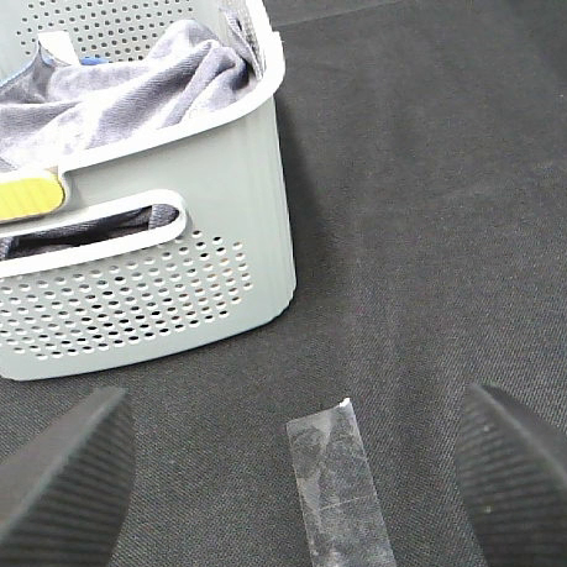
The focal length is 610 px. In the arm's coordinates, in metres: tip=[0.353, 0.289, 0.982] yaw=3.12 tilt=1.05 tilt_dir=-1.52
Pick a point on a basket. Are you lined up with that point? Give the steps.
Basket: pixel (150, 283)
Spot straight below the gripper: below the image
Gap right in the image ≈ -0.100 m
Gap up in the image ≈ 0.168 m
Image right, in the arm's axes = (cos(yaw), sin(yaw)) = (cos(3.12), sin(3.12)) = (-1.000, 0.022)
Image up, in the arm's axes = (-sin(yaw), cos(yaw)) = (-0.022, -1.000)
Move = gap right × image right + gap up × image up = -0.100 × (-1.000, 0.022) + 0.168 × (-0.022, -1.000) = (0.096, -0.170) m
New position = tip + move = (0.353, 0.289) + (0.096, -0.170) = (0.449, 0.119) m
Distance to move = √(0.096² + (-0.170)²) = 0.195 m
Lined up (within 0.02 m)? 0.195 ≥ 0.02, so no
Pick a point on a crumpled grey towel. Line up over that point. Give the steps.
Crumpled grey towel: pixel (124, 92)
Spot straight below the gripper: below the image
Gap right in the image ≈ -0.134 m
Gap up in the image ≈ 0.323 m
Image right, in the arm's axes = (cos(yaw), sin(yaw)) = (cos(3.12), sin(3.12)) = (-1.000, 0.022)
Image up, in the arm's axes = (-sin(yaw), cos(yaw)) = (-0.022, -1.000)
Move = gap right × image right + gap up × image up = -0.134 × (-1.000, 0.022) + 0.323 × (-0.022, -1.000) = (0.127, -0.326) m
New position = tip + move = (0.353, 0.289) + (0.127, -0.326) = (0.480, -0.037) m
Distance to move = √(0.127² + (-0.326)²) = 0.350 m
Lined up before moving (within 0.02 m)? 0.350 ≥ 0.02, so no
